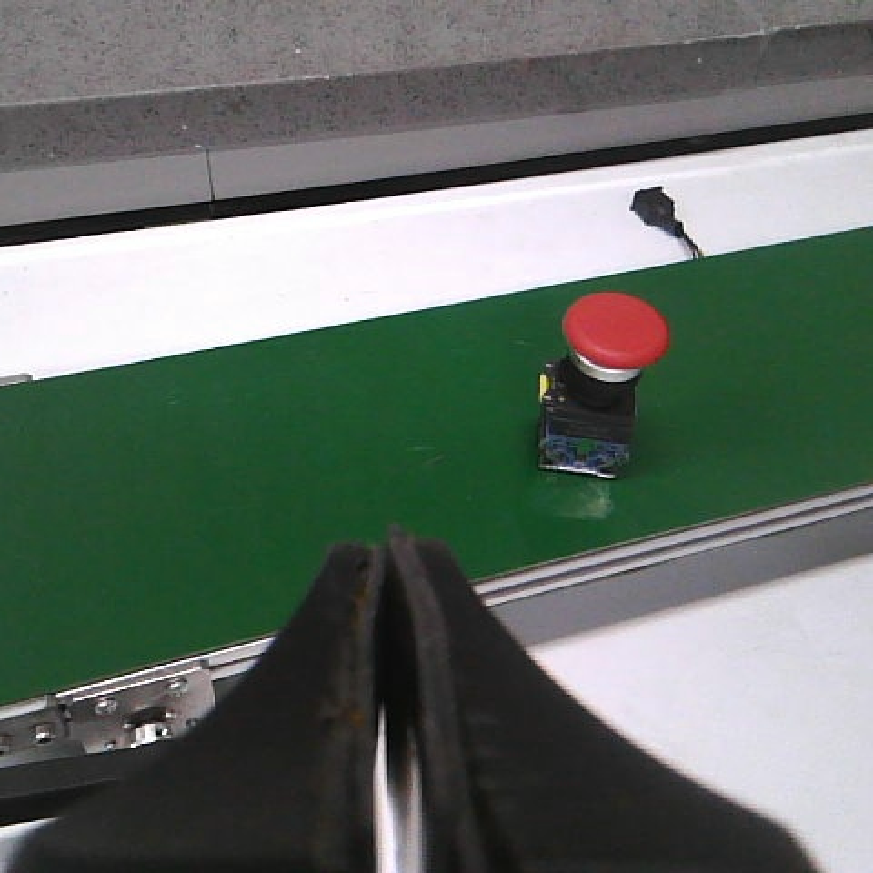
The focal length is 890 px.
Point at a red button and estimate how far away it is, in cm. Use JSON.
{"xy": [615, 328], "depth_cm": 34.1}
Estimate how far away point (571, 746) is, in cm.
6.8
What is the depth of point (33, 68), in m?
0.519
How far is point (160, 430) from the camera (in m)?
0.387
